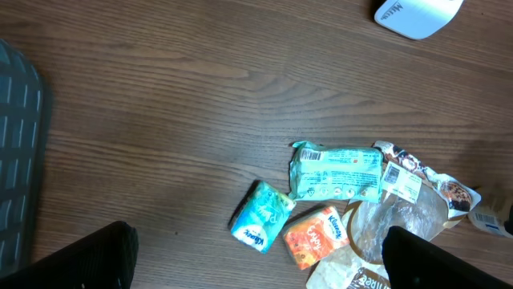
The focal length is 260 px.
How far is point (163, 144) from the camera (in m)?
0.321
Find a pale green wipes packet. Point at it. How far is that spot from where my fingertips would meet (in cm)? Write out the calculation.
Where the fingertips would meet: pixel (254, 237), depth ~ 9.5 cm
Pale green wipes packet: pixel (335, 173), depth ~ 33.1 cm
Ahead = object depth - fingertip depth = 33.1 - 9.5 = 23.6 cm
Right of the fingertips ~ 10.0 cm
Down from the fingertips ~ 0.3 cm
Distance = sqrt(ahead**2 + right**2 + down**2) = sqrt(23.6**2 + 10.0**2 + 0.3**2) = 25.6 cm
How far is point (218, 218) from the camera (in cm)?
33.0
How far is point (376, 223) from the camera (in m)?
0.339
